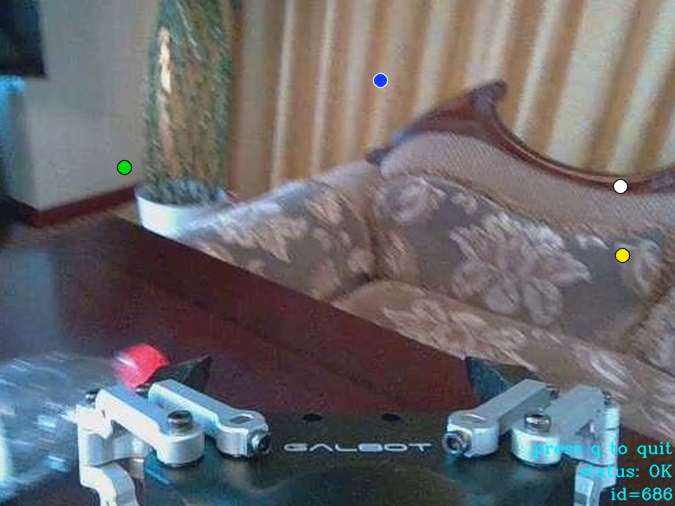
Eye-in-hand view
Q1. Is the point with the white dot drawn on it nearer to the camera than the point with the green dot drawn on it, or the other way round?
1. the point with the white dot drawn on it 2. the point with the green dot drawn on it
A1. 1

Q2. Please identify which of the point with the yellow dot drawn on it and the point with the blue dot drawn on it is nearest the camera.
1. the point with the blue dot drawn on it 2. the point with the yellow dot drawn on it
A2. 2

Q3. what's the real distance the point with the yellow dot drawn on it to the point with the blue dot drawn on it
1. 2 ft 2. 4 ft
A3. 2

